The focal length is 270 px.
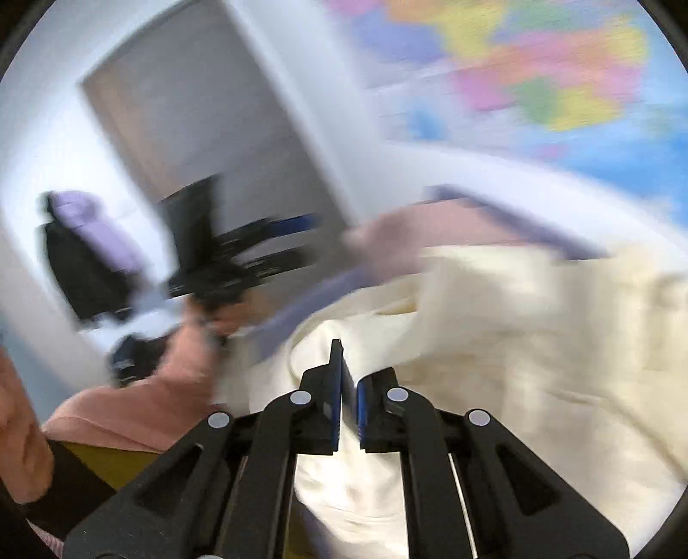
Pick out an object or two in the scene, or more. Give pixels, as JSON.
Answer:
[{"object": "cream garment", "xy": [516, 344]}]

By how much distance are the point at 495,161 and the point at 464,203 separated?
0.366 ft

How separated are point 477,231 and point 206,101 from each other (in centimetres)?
123.8

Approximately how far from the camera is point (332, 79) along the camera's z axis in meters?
0.628

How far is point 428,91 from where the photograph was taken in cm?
34.5

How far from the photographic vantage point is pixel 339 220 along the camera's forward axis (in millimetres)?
1447

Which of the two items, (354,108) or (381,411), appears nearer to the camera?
(381,411)

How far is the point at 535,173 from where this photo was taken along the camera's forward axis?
237 mm

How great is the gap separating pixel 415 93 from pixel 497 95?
0.198 m

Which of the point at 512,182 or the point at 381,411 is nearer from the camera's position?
the point at 381,411

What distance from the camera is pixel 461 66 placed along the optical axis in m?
0.249

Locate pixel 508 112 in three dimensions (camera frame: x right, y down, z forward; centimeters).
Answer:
(20.5, -20.6, 22.9)

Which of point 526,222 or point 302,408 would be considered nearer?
point 302,408

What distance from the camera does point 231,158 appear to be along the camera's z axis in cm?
109.7

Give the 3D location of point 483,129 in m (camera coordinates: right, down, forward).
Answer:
(0.197, -0.209, 0.284)

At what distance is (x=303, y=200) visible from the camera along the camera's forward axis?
52.77 inches

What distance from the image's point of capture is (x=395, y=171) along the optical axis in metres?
0.600

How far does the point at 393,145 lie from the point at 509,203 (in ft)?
1.130
